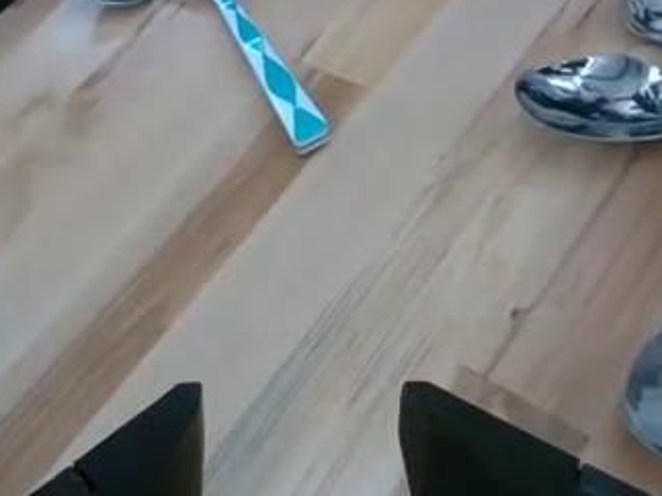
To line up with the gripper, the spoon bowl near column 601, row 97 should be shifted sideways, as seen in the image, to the left.
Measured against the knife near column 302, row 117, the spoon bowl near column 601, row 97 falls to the right in the image.
